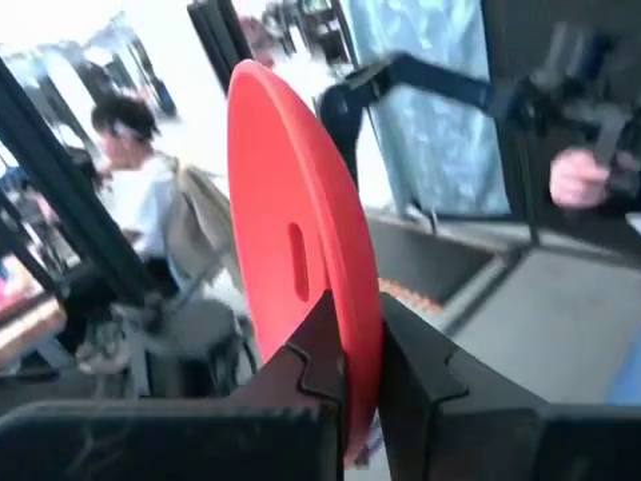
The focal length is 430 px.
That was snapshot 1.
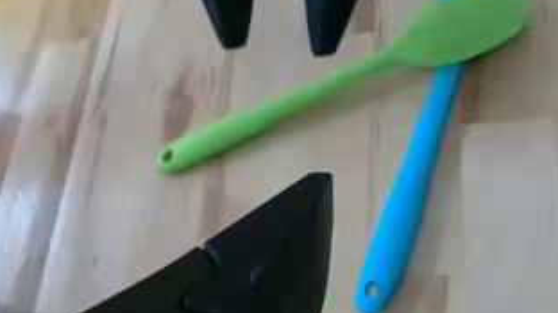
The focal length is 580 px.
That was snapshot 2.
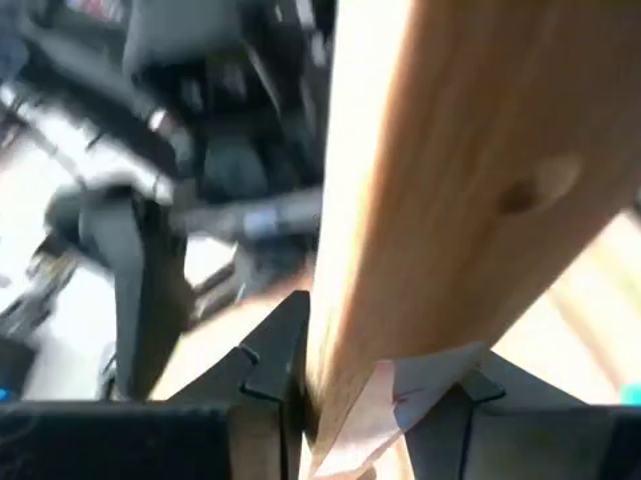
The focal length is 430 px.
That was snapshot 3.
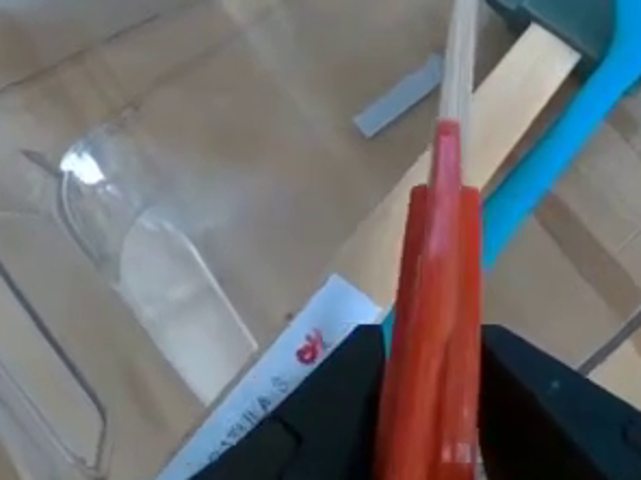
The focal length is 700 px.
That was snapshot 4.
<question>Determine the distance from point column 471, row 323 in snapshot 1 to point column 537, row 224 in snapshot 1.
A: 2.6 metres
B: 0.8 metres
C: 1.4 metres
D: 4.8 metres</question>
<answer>B</answer>
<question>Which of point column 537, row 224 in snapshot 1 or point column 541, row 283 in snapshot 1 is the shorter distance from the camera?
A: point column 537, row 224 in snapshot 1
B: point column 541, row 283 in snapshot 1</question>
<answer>B</answer>
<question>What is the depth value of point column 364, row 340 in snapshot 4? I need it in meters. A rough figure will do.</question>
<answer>0.1 metres.</answer>
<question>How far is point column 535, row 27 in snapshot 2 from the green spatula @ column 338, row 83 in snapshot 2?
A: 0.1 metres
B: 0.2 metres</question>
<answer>A</answer>
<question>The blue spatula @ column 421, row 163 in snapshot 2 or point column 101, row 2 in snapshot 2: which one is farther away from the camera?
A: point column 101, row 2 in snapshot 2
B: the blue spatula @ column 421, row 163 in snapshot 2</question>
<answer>A</answer>
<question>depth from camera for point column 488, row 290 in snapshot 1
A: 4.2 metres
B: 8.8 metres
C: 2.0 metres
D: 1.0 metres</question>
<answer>C</answer>
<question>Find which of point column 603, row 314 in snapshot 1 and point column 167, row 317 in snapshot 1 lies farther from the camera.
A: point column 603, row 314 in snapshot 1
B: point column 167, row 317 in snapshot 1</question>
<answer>A</answer>
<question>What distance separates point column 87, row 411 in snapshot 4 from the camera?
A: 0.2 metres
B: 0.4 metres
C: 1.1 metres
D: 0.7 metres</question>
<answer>A</answer>
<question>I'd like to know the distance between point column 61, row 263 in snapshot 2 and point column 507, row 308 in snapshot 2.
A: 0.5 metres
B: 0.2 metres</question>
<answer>B</answer>
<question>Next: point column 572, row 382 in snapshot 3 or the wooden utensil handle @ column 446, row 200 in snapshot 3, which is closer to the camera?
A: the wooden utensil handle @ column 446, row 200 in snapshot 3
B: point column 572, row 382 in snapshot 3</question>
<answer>A</answer>
